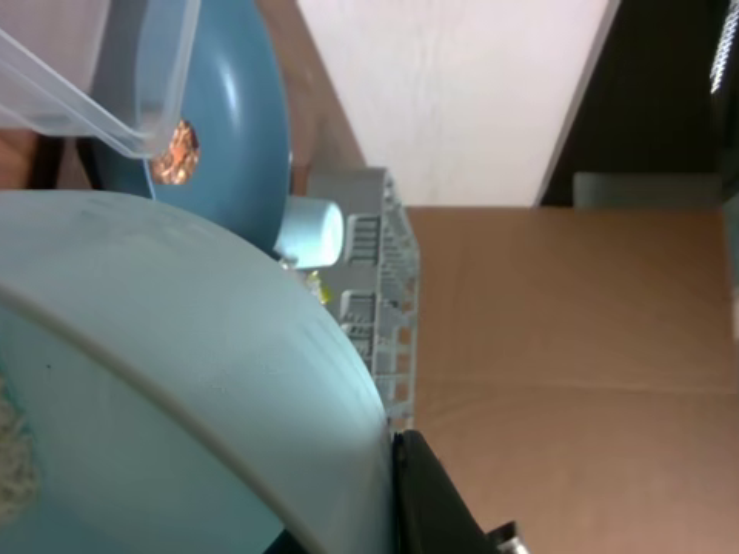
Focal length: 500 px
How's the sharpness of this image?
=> Soft and a bit blurry
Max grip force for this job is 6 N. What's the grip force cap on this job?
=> 6 N
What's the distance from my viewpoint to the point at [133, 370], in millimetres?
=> Roughly 52 mm.
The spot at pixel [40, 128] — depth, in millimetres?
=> Roughly 161 mm.
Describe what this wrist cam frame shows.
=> A large pale blue bowl fills the lower left, with a darker blue dish, a clear plastic container, a white cup-like item and a grey plastic basket behind it, next to a plain brown surface.
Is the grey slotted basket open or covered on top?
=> It looks open, with no lid visible.
